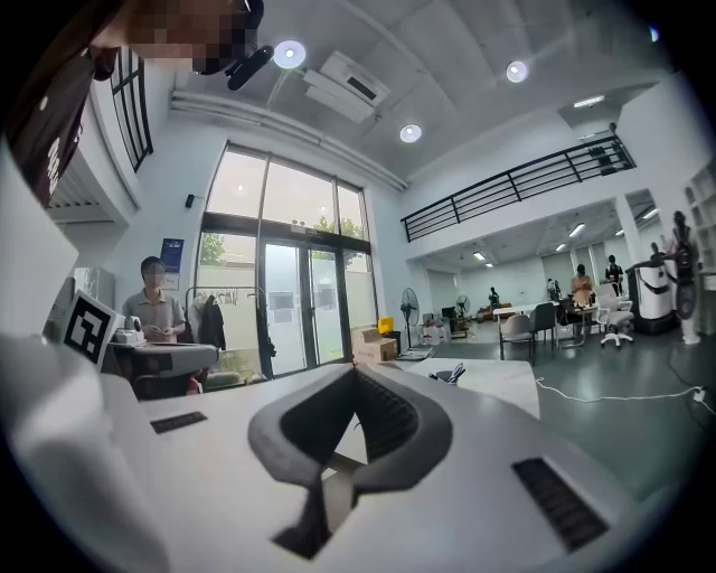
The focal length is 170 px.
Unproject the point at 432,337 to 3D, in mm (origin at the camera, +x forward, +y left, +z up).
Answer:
(3796, -1758, -1306)

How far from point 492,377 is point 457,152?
5199 millimetres

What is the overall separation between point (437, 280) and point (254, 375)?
589.4 cm

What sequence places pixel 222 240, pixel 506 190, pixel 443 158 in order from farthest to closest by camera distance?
pixel 443 158 → pixel 506 190 → pixel 222 240

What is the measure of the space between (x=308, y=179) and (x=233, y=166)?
1629mm

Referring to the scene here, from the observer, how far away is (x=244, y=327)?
2.172 metres

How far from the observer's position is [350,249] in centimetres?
375.6

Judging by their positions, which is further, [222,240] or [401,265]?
[401,265]

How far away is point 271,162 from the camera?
2.879 m

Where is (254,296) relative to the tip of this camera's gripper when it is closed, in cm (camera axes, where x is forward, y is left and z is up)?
(222.8, 159.5, -14.0)

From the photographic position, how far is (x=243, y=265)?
234.6cm

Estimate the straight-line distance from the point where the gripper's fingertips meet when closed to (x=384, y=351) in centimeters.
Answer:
287.1

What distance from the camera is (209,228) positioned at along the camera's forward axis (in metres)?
2.031

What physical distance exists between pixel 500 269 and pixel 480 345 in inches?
142.00

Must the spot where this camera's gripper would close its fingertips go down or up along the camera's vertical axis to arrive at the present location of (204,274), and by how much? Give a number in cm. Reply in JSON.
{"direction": "up", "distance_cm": 17.8}

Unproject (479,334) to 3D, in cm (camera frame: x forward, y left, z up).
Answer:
(463.5, -383.3, -162.4)

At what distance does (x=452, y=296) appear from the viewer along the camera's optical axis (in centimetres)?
621.9

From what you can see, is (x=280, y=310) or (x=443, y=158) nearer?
(x=280, y=310)

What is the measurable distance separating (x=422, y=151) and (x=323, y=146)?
287.7 cm

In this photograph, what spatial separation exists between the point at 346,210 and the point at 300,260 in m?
1.938

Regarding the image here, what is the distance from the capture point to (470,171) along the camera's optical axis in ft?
10.645

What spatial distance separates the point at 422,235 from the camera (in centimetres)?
436.7

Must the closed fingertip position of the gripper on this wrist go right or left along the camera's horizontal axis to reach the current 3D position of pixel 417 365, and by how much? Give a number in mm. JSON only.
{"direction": "right", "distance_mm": 371}

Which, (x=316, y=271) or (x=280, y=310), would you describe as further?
(x=316, y=271)

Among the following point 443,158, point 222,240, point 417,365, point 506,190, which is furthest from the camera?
point 443,158

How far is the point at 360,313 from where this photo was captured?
3682mm

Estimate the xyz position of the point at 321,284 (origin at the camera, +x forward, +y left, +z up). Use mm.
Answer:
(3194, 728, -27)
